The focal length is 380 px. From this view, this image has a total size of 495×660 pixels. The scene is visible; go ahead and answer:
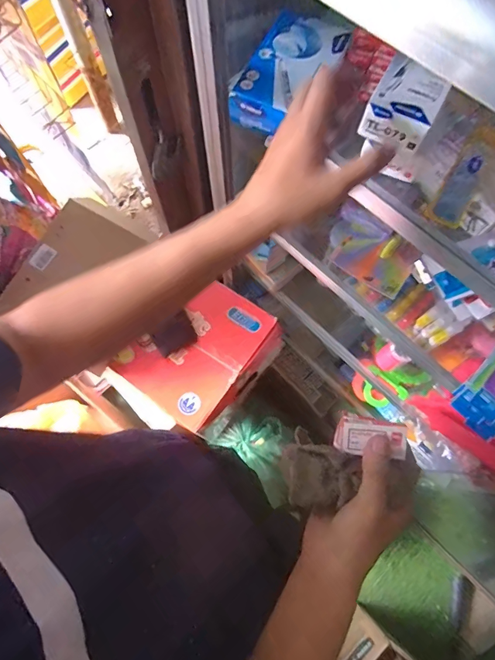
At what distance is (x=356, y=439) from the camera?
320 mm

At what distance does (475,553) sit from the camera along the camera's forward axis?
46.48 inches

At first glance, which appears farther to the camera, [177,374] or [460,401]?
[177,374]

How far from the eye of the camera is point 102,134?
6.000 ft

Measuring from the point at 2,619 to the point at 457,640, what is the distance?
1.501 meters

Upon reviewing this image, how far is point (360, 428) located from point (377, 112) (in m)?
0.293

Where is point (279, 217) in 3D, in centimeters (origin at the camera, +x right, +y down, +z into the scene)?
(2.6, -8.8, 29.9)

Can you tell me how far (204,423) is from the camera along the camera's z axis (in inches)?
30.09

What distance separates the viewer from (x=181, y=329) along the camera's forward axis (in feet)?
2.720

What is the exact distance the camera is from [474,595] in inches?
46.16

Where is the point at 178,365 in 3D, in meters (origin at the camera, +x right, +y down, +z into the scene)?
(-0.147, 0.077, 0.810)

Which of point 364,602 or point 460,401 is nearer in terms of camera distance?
point 460,401

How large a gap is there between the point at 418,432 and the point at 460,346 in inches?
9.18

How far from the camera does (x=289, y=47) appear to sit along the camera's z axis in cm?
42.7

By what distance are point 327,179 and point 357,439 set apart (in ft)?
0.690

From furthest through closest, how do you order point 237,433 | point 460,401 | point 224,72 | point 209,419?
point 237,433, point 209,419, point 460,401, point 224,72

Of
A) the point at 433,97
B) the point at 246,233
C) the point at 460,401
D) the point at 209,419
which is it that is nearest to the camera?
the point at 246,233

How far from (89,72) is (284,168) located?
1.754 m

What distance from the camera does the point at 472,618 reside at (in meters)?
1.164

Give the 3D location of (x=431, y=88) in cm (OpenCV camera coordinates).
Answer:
(17.5, -22.9, 36.1)

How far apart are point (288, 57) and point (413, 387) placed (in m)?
0.728

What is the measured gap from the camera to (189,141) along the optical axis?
2.257 ft

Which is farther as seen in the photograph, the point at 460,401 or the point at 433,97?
the point at 460,401
